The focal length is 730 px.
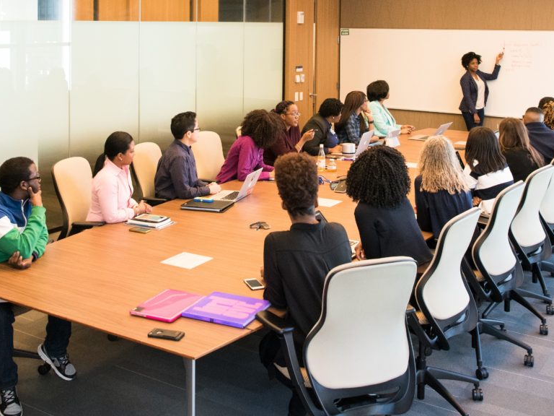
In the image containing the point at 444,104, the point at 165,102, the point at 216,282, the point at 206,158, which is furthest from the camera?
the point at 444,104

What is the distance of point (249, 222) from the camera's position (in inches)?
180

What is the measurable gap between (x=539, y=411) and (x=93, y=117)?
16.2 feet

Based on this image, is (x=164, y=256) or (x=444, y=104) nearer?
(x=164, y=256)

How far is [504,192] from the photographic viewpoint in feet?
12.8

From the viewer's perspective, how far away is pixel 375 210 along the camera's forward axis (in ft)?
11.9

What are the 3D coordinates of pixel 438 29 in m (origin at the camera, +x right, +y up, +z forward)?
(2.38, 2.62, 10.73)

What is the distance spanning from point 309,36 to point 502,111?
9.82ft

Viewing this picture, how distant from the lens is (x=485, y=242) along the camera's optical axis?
3.99 m

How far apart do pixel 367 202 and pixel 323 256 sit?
75cm

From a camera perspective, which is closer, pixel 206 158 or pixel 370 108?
pixel 206 158

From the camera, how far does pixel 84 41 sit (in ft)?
22.3

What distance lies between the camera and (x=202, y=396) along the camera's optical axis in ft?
12.4

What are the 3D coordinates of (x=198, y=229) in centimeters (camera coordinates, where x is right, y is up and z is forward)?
(-47, -13, 440)

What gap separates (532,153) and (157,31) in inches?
161

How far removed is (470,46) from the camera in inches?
413

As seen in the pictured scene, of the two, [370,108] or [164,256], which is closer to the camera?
[164,256]

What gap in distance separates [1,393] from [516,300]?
3175 millimetres

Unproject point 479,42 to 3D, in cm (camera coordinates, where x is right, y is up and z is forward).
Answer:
(290, 236, 1043)

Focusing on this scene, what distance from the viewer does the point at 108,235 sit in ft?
13.8

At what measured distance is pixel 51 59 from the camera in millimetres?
6551

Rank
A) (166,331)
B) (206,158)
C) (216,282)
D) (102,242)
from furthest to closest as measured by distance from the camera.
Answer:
(206,158) → (102,242) → (216,282) → (166,331)

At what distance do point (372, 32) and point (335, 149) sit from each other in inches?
180
